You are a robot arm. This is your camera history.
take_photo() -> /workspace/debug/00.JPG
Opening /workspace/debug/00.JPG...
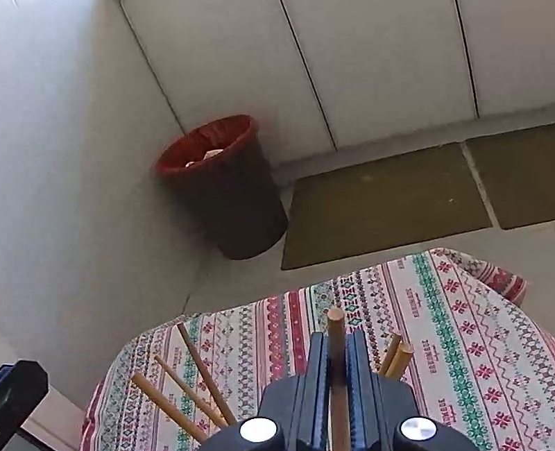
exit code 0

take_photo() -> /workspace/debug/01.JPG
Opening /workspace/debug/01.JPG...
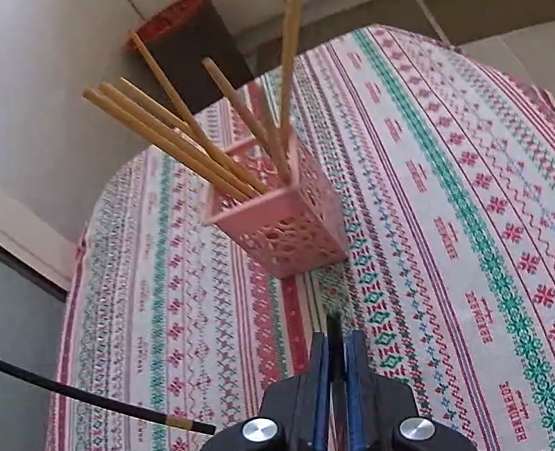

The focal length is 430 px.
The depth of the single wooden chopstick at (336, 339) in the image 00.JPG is 11.8 cm.
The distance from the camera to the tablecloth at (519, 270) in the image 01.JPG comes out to 26.8 cm.
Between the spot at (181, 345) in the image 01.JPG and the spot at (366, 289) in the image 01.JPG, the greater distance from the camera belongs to the spot at (181, 345) in the image 01.JPG.
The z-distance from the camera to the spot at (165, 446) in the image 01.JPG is 33.4 cm.
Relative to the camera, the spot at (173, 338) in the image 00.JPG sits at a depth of 57.2 cm.
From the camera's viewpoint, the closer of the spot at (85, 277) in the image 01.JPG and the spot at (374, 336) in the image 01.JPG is the spot at (374, 336) in the image 01.JPG.
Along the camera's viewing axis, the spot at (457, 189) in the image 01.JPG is 33.4 cm out.
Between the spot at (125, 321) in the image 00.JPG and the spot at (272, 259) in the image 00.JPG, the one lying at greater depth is the spot at (272, 259) in the image 00.JPG.
